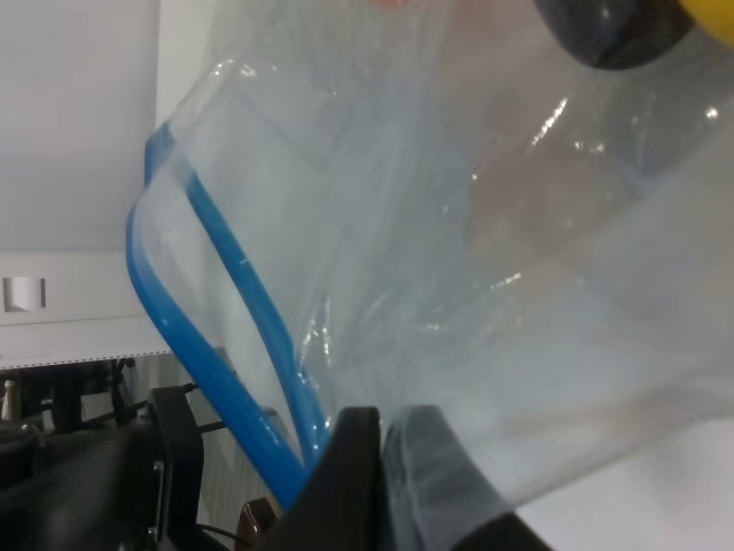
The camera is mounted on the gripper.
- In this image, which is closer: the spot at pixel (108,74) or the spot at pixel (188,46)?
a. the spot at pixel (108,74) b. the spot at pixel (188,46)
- b
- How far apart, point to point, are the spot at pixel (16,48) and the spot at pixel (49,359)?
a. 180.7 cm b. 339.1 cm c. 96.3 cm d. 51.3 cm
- c
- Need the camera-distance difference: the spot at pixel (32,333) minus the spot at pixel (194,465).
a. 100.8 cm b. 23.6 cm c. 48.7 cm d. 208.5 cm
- a
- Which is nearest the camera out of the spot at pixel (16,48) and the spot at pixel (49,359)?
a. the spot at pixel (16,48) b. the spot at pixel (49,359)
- a
